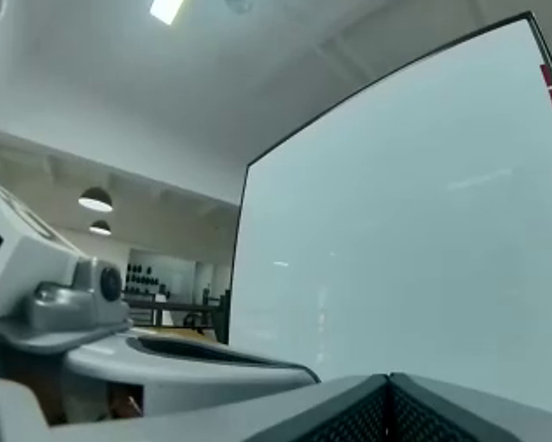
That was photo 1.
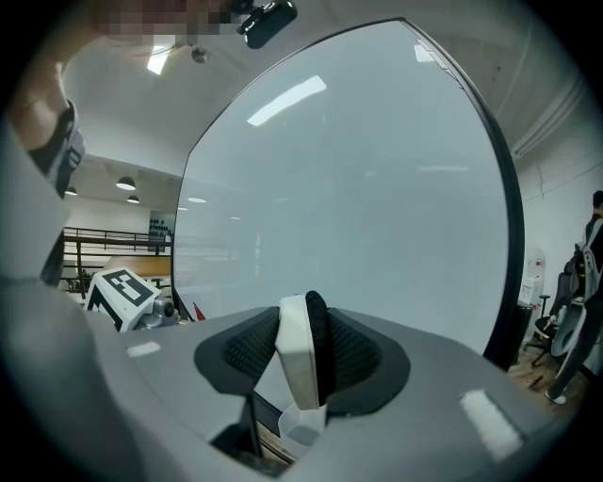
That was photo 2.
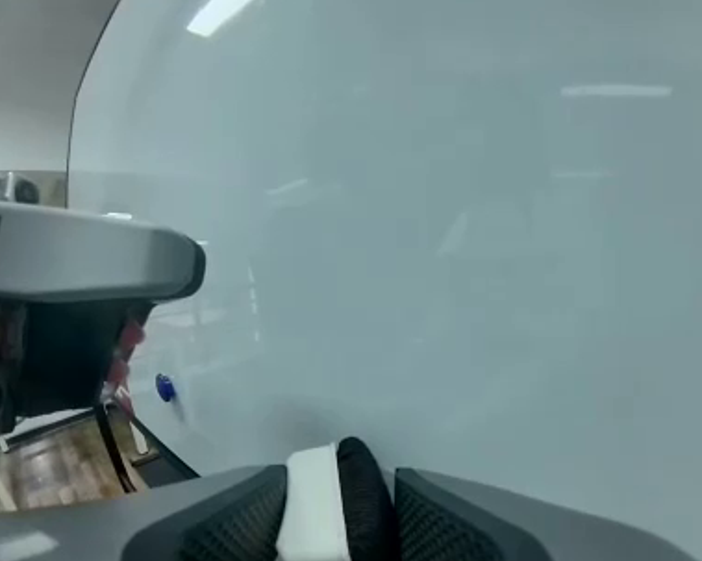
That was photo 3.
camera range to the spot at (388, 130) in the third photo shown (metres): 0.110
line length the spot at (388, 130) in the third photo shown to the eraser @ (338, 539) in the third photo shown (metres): 0.153
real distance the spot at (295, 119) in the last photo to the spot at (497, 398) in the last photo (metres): 0.155
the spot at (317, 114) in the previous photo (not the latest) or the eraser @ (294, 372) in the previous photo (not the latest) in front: eraser @ (294, 372) in the previous photo (not the latest)
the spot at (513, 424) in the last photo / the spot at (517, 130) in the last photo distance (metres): 0.102
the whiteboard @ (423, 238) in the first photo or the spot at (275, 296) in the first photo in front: whiteboard @ (423, 238) in the first photo
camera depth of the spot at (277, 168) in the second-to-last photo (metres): 0.211
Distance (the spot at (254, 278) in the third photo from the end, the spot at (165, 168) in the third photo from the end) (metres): 2.705
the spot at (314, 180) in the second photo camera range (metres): 0.172
